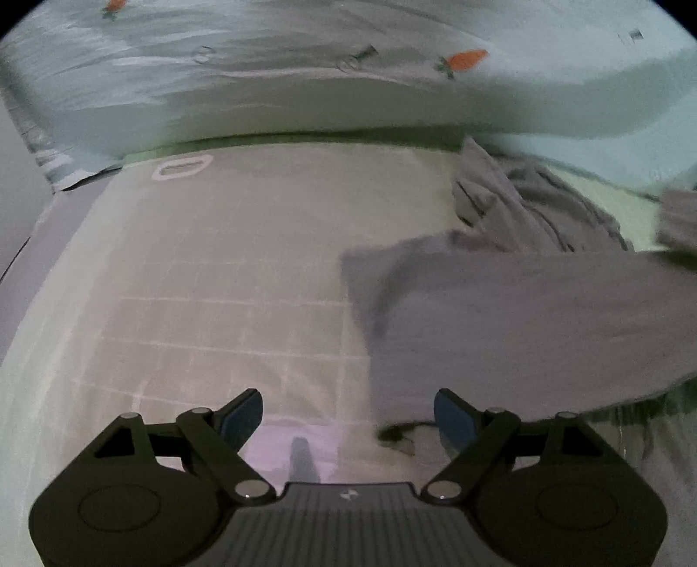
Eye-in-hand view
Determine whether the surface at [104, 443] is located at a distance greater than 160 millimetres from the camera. nope
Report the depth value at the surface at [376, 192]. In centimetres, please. roughly 33.4 centimetres
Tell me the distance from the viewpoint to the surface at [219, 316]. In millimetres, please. roughly 237 millimetres
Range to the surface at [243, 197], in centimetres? roughly 33.0 centimetres
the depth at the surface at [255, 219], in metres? roughly 0.306 metres
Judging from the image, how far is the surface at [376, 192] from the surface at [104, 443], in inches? roughly 13.1 inches
